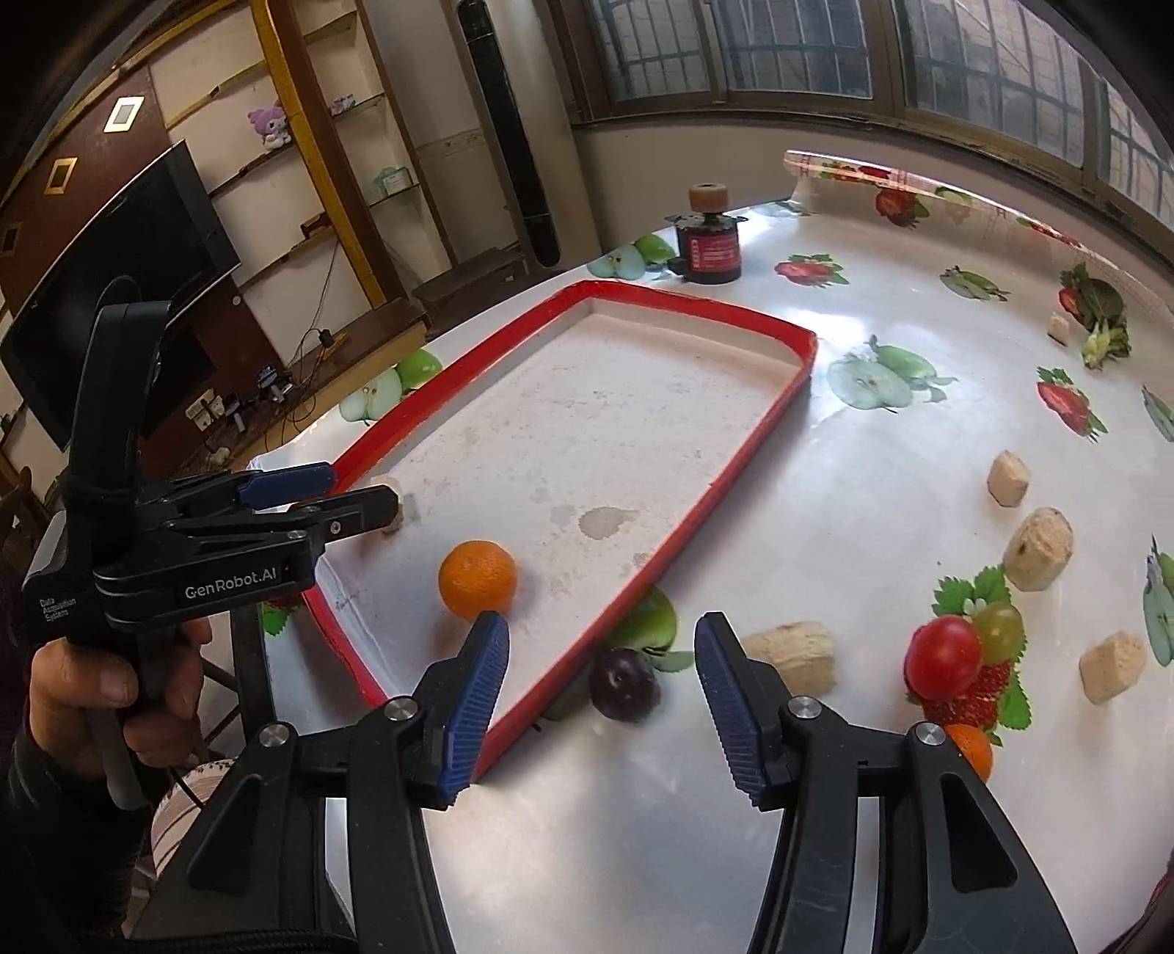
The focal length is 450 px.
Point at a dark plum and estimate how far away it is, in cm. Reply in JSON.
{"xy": [624, 683], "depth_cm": 14.9}
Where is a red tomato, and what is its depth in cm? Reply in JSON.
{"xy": [943, 657], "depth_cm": 12.1}
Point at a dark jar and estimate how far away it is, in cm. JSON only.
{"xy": [709, 250], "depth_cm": 33.8}
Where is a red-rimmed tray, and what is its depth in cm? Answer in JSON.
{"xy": [764, 426], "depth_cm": 20.5}
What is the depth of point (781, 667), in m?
0.14
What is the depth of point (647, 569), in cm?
16.9
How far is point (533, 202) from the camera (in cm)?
156.8
